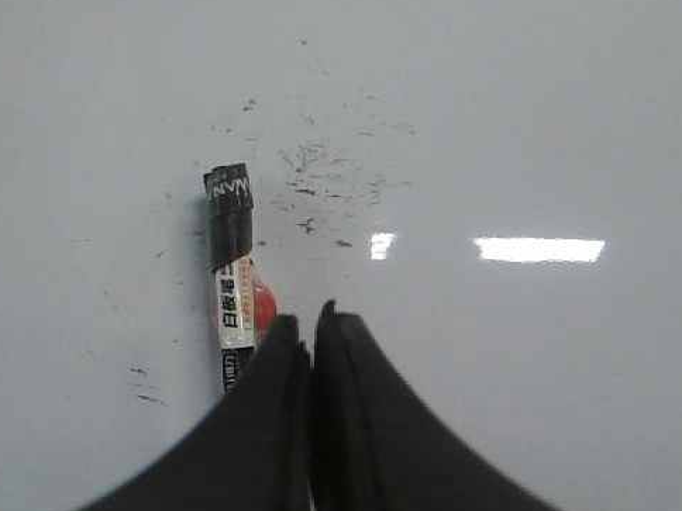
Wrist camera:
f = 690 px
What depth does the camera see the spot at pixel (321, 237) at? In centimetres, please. 32.8 cm
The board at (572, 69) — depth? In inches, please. 13.2 in
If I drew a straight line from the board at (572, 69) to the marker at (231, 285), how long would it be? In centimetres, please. 19.3 cm
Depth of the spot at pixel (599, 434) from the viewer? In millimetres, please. 321 mm
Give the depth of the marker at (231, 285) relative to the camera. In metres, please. 0.299 m
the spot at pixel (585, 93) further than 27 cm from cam yes
